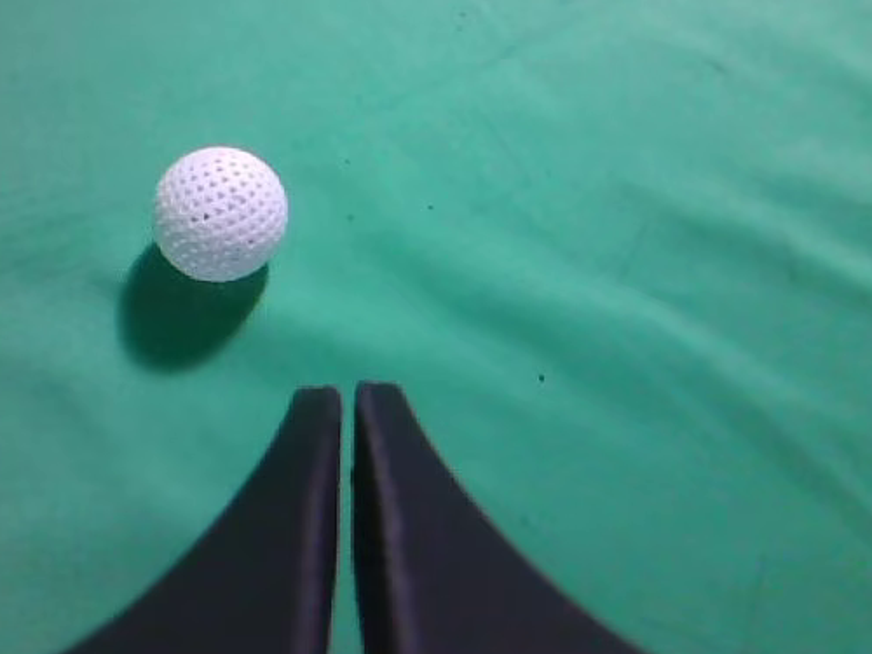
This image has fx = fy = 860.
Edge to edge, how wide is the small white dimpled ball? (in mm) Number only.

37

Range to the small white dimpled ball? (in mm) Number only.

236

